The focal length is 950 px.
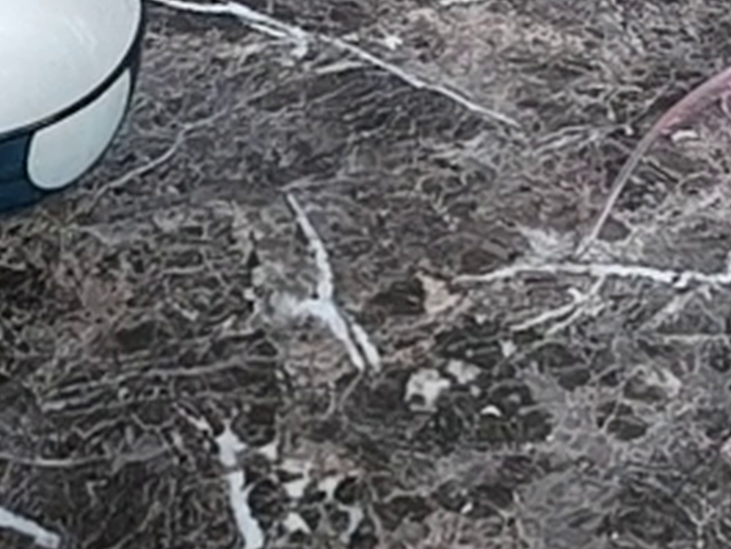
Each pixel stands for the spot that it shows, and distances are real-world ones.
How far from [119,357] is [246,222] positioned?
0.068 meters

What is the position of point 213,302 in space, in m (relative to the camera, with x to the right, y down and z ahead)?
(-0.048, 0.009, 0.297)

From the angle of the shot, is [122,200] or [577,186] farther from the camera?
[577,186]

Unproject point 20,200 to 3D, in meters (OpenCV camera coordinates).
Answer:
(-0.099, -0.022, 0.260)

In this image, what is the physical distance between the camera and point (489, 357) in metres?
0.312

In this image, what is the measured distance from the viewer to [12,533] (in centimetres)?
23.9

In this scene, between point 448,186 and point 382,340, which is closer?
point 382,340

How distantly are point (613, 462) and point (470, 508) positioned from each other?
0.056 metres

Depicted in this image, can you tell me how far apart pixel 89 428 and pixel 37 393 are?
1.9 cm

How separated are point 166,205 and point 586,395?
0.155m

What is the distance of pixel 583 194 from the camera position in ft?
1.207

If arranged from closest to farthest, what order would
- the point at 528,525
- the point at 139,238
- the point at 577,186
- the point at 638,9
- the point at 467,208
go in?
the point at 528,525 → the point at 139,238 → the point at 467,208 → the point at 577,186 → the point at 638,9

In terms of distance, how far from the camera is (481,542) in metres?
0.273

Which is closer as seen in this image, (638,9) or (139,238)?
(139,238)

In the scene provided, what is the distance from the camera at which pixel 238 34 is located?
1.213ft

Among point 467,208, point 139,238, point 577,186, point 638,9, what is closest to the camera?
point 139,238

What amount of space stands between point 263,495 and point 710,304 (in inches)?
7.61

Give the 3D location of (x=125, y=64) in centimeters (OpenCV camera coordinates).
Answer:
(-6.8, -6.0, 25.9)

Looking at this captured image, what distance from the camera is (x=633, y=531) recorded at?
0.947 ft

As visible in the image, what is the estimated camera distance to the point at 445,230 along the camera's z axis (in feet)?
1.110

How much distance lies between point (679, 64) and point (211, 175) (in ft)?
0.805

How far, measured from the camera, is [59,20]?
0.980 ft

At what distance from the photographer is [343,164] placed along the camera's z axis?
0.343 m
